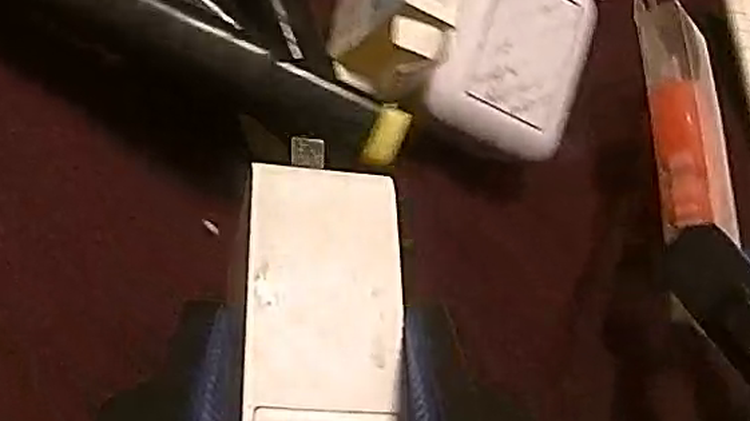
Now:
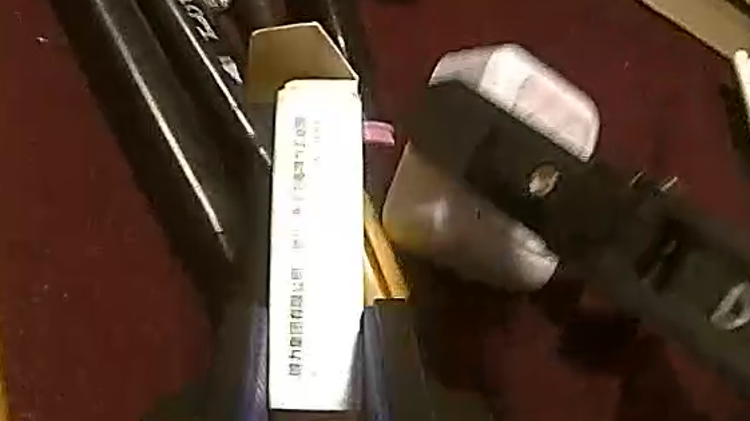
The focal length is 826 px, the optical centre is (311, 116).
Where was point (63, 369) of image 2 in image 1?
out of view
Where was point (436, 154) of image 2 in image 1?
moved
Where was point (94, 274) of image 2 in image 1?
out of view
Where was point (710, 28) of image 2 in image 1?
out of view
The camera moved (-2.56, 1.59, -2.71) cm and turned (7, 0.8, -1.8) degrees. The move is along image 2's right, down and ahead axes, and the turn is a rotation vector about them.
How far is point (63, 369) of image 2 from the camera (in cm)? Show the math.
Match in image 1: out of view, so can't triangulate
Depth ≈ 14.8 cm
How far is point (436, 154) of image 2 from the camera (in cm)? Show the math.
Match in image 1: it moved, so can't triangulate
Depth ≈ 16.7 cm
